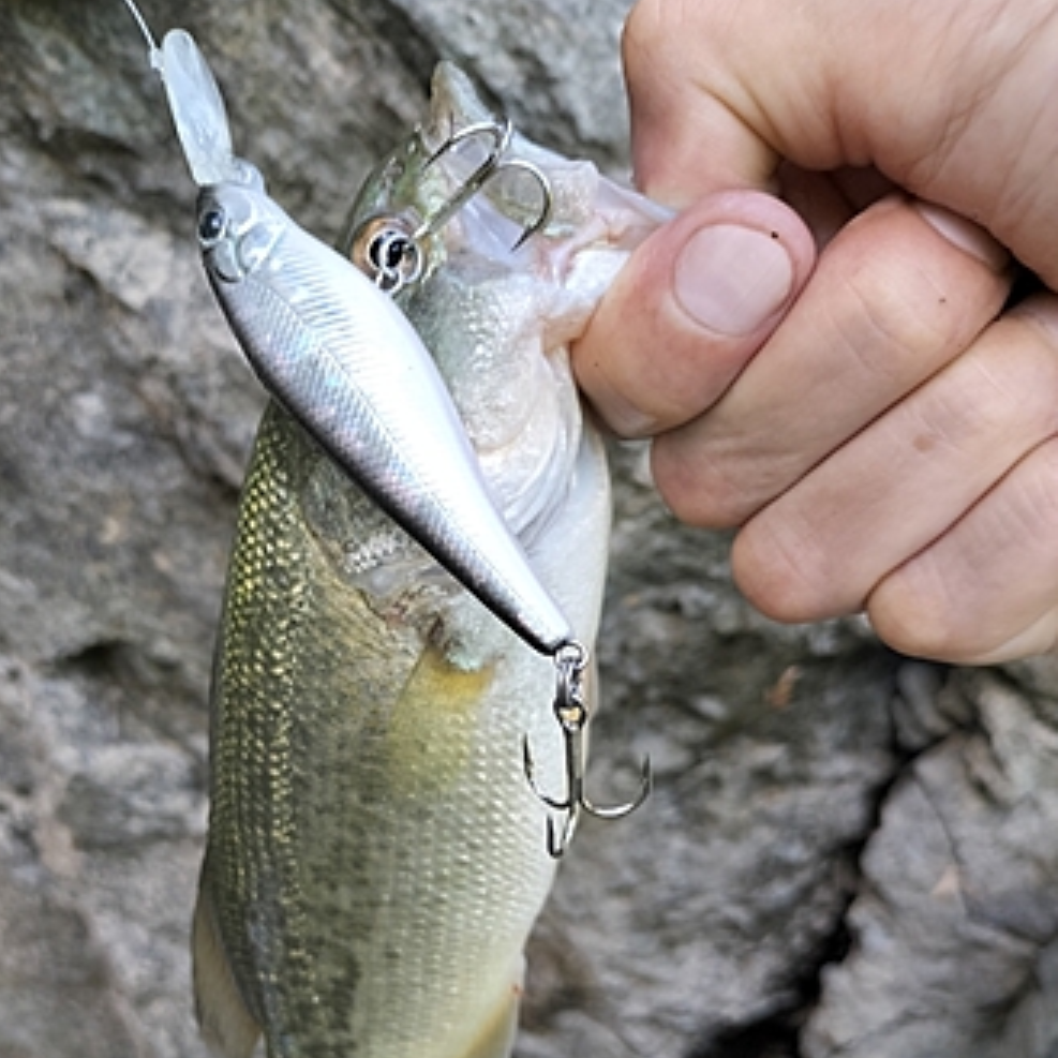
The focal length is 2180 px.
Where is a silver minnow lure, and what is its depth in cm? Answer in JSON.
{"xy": [345, 364], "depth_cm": 26.8}
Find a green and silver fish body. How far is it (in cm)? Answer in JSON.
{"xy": [397, 773], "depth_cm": 33.0}
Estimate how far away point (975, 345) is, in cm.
30.9
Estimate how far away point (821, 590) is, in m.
0.330
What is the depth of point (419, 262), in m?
0.292
